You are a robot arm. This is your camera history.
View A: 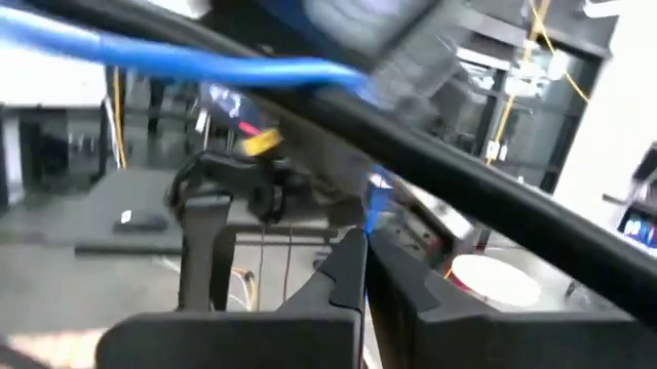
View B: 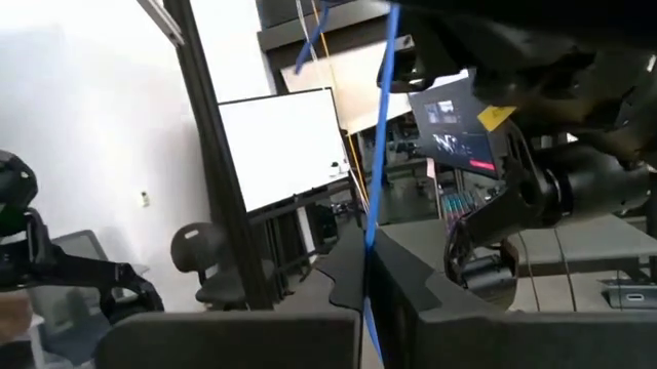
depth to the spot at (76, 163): 2.31m.
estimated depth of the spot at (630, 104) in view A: 3.93m.
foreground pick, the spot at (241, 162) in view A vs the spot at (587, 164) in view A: The spot at (241, 162) in view A.
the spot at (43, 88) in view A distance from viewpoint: 2.24m.
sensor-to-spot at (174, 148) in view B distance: 2.78m.
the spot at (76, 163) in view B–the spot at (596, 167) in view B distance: 2.90m.
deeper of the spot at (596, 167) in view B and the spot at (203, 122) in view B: The spot at (203, 122) in view B.
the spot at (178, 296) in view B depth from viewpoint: 2.74m.
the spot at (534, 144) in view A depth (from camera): 4.58m.
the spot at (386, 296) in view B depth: 0.08m.
